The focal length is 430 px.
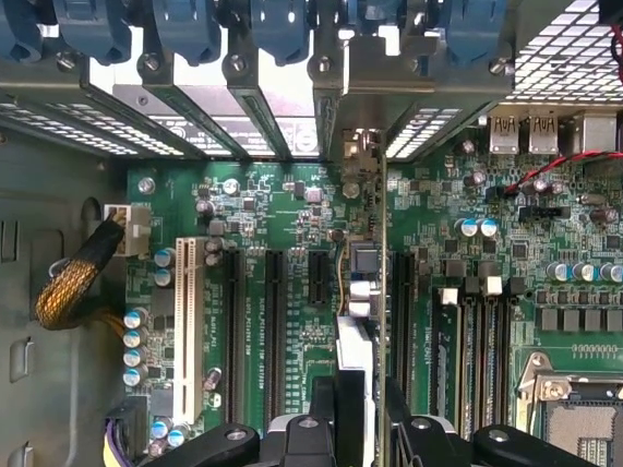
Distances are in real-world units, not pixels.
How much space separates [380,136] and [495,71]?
0.050 m

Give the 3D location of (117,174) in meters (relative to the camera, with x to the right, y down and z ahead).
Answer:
(-0.097, -0.030, 0.217)

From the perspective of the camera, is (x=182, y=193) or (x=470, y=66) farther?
(x=182, y=193)

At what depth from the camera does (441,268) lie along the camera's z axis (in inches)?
8.19

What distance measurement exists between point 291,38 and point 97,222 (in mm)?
151

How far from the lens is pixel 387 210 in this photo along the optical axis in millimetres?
208

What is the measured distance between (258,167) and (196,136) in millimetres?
46

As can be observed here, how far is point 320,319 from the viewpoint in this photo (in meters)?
0.210

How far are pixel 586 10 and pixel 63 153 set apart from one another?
0.600 ft

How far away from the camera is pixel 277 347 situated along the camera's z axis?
211mm

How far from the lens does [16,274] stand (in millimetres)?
151

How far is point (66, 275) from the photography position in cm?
14.6

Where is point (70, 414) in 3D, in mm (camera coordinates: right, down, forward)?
(-102, 76, 182)

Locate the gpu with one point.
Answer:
(363, 290)

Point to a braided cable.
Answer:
(72, 290)

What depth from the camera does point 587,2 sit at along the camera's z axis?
95 mm

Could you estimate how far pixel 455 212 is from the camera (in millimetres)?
208

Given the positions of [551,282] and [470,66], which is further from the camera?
[551,282]

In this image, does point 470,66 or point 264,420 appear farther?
point 264,420
